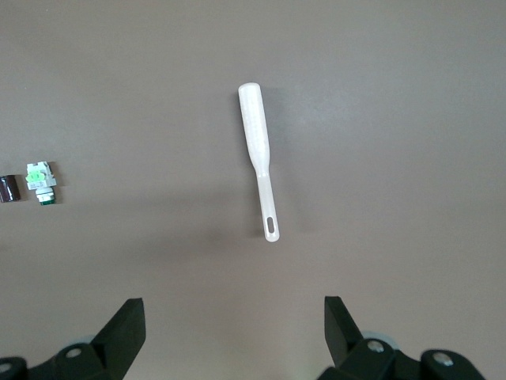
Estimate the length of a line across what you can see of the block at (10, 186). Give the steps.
Real span ≈ 5.2 cm
Edge pixels: (10, 175), (10, 201)
Apparent span = 201 − 175 = 26 px
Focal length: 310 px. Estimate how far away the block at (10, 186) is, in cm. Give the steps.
Depth = focal length × real span / apparent span = 310 × 5.2 / 26 = 62.0 cm
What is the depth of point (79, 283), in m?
0.638
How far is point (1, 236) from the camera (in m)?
0.629
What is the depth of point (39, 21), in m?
0.556
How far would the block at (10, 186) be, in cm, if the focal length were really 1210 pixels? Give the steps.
Depth = focal length × real span / apparent span = 1210 × 5.2 / 26 = 242.0 cm
